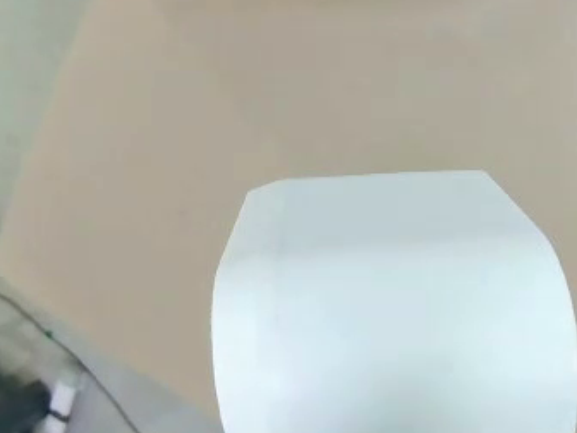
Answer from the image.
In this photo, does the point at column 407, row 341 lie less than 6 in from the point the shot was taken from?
Yes.
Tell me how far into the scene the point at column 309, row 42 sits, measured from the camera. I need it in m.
0.429 m.
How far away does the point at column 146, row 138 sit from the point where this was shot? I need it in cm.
46.8 cm.
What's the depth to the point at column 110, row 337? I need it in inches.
19.5 in.
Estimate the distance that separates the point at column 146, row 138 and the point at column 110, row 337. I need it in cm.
16.5 cm.
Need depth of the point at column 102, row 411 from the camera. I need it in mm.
1505 mm.
